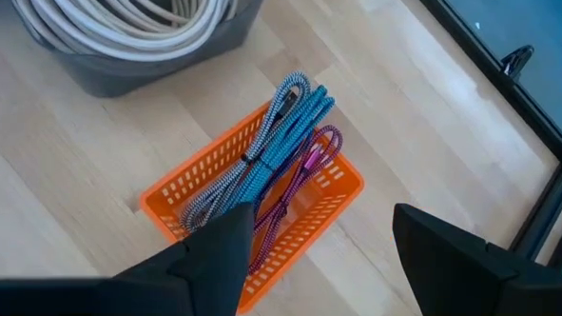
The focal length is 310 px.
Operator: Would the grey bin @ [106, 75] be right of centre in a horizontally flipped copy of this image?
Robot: yes
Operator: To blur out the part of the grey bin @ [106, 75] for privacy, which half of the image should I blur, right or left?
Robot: left
